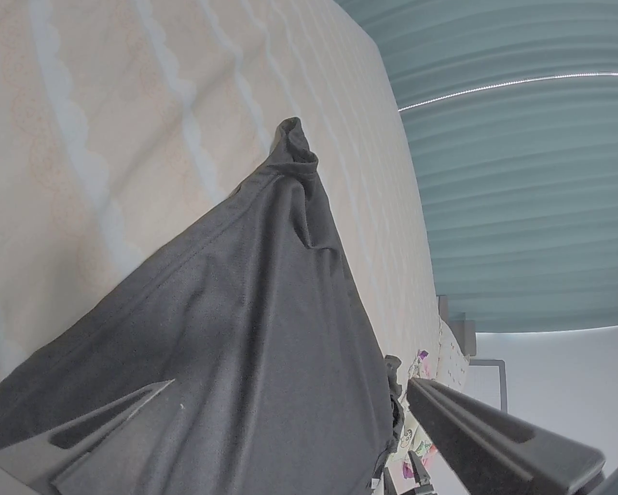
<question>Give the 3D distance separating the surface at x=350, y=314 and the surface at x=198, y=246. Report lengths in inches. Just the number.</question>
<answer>8.5</answer>
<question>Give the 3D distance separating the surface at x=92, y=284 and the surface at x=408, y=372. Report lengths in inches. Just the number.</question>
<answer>28.8</answer>
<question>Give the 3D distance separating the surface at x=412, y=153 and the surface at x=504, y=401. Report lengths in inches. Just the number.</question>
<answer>63.5</answer>
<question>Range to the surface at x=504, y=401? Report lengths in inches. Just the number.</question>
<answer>45.2</answer>
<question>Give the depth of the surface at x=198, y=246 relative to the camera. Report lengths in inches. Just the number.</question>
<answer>5.7</answer>
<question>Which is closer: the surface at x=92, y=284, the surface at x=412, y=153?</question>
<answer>surface at x=92, y=284</answer>
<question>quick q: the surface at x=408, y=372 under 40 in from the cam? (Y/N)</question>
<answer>Y</answer>
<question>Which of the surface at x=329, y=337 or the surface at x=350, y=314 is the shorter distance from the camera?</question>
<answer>surface at x=329, y=337</answer>
